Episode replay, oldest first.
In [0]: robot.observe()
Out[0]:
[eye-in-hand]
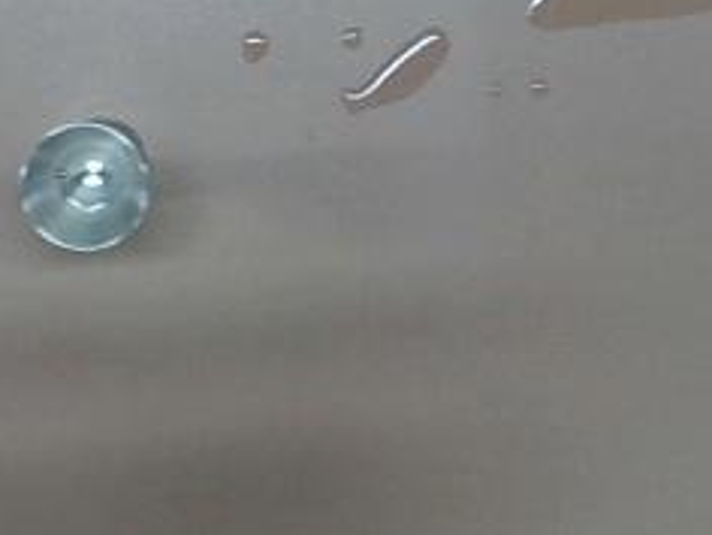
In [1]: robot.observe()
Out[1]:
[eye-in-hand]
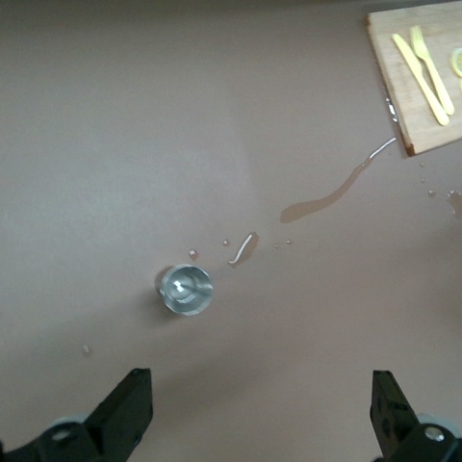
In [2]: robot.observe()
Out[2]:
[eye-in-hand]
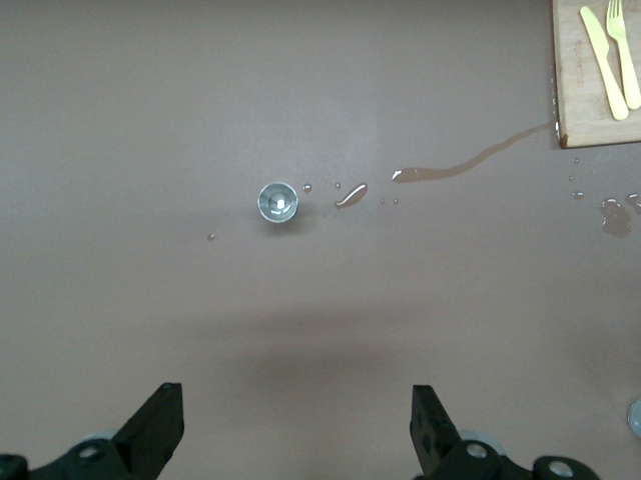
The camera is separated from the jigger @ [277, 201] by 0.572 m.
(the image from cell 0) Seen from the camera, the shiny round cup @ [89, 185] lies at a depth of 0.546 m.
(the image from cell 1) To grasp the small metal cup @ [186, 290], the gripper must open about 0.060 m.
